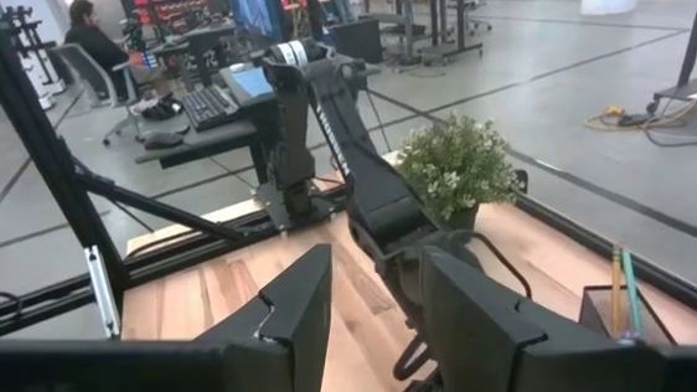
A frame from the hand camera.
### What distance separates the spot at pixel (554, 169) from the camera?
2.48 m.

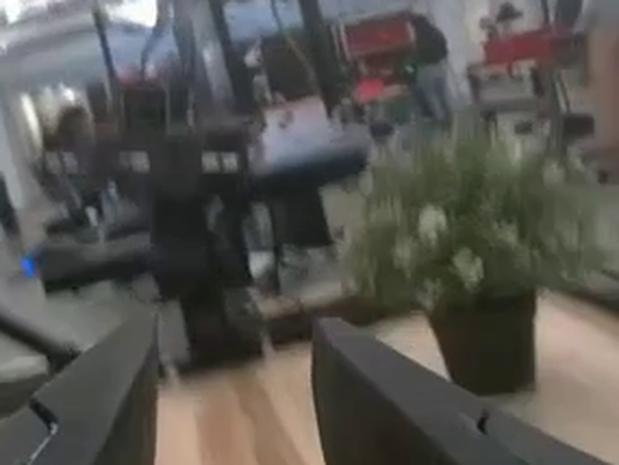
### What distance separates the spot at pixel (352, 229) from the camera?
0.60 m.

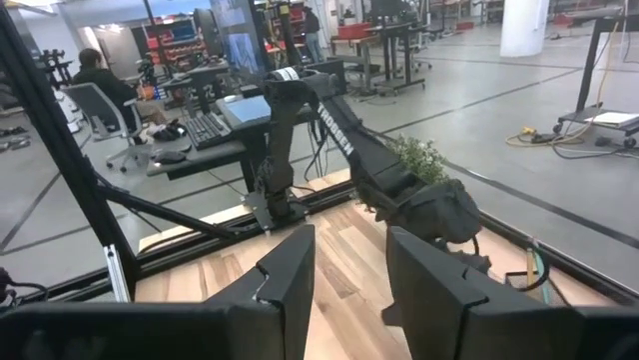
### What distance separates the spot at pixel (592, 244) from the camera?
1.72 m.

